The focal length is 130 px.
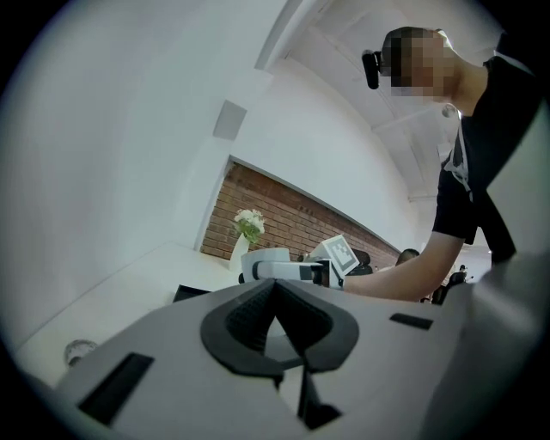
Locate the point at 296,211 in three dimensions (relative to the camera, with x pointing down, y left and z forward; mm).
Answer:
(-60, -190, 1129)

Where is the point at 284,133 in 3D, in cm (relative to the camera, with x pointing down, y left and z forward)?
(-67.5, -8.3, 92.1)

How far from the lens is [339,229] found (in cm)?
136.8

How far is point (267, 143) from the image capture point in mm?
871

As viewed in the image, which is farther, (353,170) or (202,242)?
(353,170)

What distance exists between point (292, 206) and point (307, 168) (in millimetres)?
341

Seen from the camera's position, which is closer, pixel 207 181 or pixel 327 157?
pixel 207 181

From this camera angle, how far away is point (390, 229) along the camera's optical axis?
1714 mm

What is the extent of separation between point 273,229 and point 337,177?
790mm

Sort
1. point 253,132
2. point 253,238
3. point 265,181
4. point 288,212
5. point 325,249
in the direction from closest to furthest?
point 325,249, point 253,238, point 253,132, point 265,181, point 288,212

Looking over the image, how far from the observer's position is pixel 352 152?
1.262 m

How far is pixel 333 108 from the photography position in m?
1.153

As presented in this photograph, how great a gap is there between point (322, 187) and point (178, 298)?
1156mm

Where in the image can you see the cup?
(265, 261)

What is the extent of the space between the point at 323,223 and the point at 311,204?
0.800ft

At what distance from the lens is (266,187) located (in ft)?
3.334

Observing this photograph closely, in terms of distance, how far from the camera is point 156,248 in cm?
47.1

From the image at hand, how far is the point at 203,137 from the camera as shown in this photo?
0.582 m
